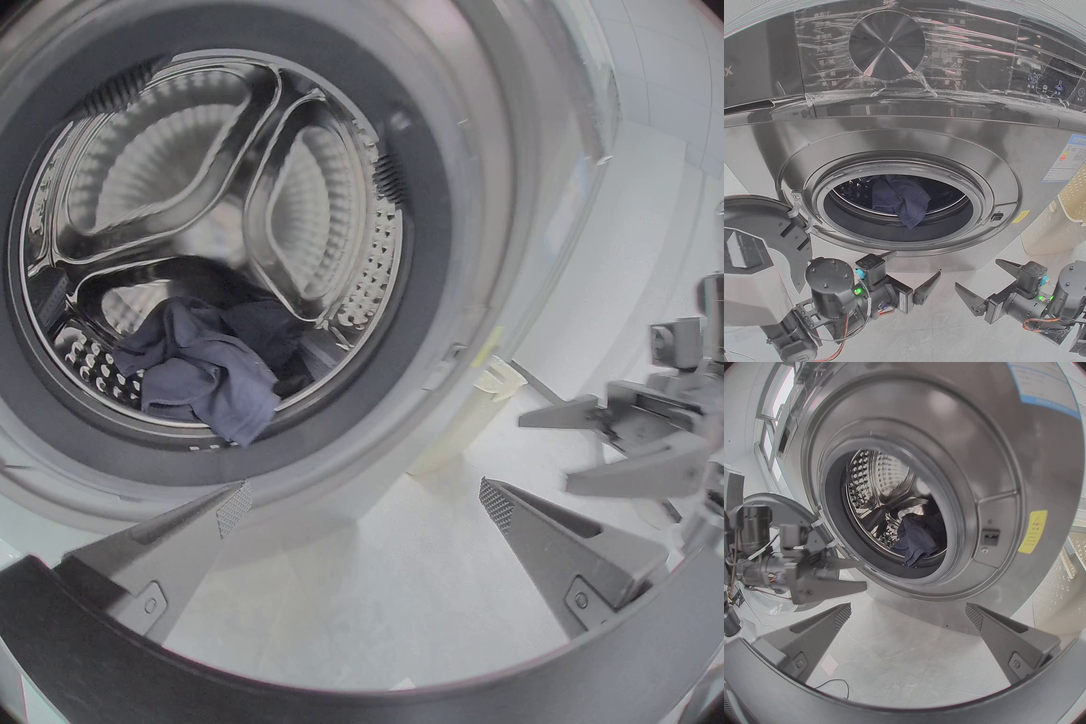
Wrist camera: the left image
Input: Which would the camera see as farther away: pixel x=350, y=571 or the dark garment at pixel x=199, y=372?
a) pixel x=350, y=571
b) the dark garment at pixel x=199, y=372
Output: a
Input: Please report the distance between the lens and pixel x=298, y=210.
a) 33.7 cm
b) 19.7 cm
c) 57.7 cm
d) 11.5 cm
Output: a
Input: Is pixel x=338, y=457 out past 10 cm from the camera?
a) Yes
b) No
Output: a
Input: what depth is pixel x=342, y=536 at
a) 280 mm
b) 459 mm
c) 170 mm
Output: b
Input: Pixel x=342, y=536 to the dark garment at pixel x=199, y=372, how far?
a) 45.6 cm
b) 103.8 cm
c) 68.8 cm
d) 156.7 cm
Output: a
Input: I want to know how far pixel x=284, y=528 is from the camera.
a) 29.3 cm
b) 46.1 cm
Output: a
